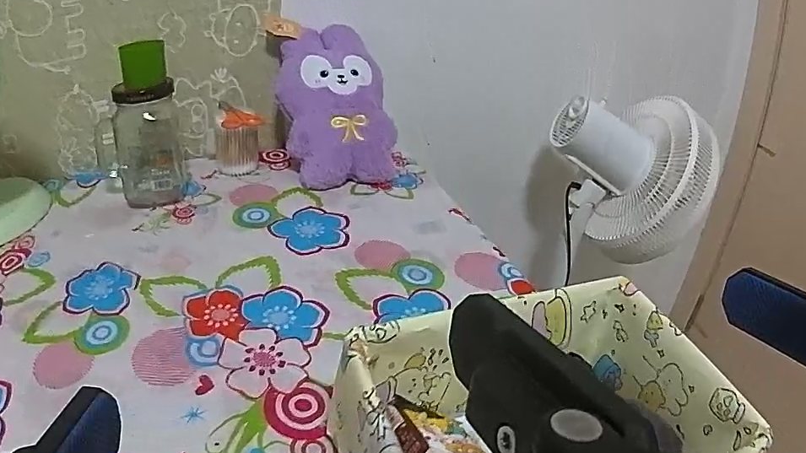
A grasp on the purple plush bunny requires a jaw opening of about 11.6 centimetres.
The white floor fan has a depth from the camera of 68.3 centimetres.
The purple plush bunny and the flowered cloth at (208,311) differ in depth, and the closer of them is the flowered cloth.
